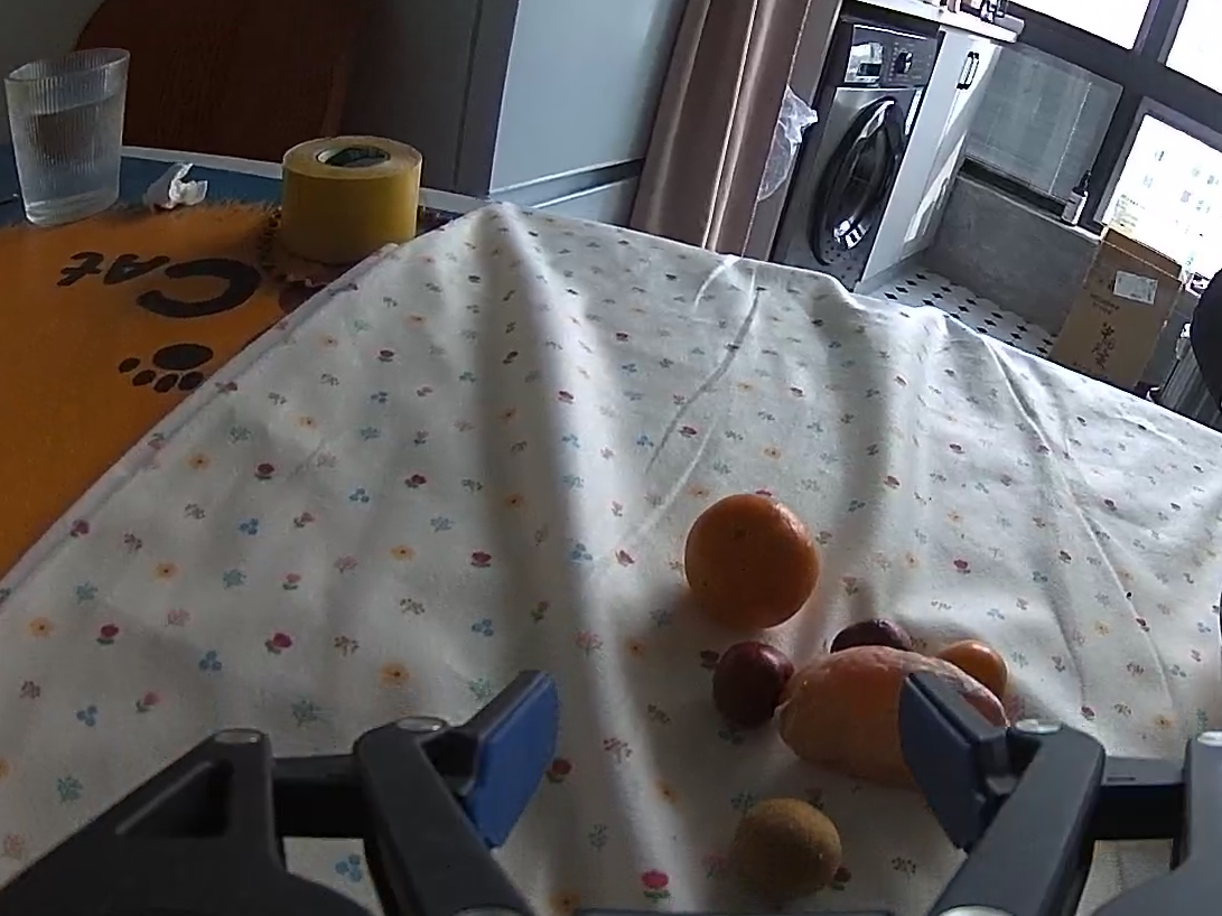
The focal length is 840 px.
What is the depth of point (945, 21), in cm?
172.7
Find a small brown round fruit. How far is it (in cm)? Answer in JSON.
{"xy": [751, 673], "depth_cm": 23.1}
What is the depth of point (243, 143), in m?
0.778
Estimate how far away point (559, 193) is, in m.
1.024
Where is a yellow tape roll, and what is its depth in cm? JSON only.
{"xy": [346, 188], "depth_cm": 37.5}
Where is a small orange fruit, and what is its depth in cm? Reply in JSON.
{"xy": [751, 552], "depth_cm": 25.5}
